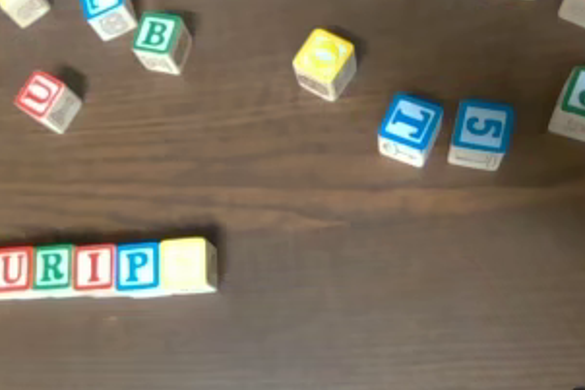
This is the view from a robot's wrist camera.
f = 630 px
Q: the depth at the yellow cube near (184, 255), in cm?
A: 39.3
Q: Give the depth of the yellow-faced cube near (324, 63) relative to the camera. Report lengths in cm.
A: 39.9
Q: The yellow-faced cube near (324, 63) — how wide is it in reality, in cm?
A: 3.9
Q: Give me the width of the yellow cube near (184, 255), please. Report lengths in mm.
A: 35
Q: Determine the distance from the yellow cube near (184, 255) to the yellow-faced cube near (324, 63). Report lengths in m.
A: 0.150
